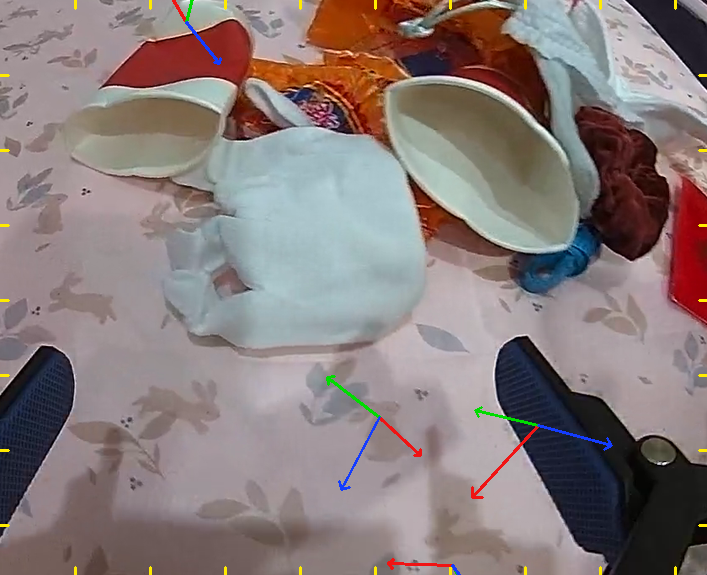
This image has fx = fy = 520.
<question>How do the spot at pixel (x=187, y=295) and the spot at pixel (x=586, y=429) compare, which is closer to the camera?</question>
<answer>The spot at pixel (x=586, y=429)</answer>
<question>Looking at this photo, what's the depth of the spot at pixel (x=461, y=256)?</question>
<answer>0.214 m</answer>
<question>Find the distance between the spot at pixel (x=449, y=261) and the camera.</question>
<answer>0.212 m</answer>
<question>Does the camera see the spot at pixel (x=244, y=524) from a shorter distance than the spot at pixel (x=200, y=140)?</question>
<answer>Yes</answer>
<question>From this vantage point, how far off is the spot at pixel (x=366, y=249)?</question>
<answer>0.177 m</answer>
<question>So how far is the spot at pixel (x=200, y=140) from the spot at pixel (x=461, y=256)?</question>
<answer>0.116 m</answer>
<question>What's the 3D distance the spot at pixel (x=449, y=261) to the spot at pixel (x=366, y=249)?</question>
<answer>0.050 m</answer>
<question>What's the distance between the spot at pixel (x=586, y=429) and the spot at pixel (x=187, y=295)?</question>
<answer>0.136 m</answer>
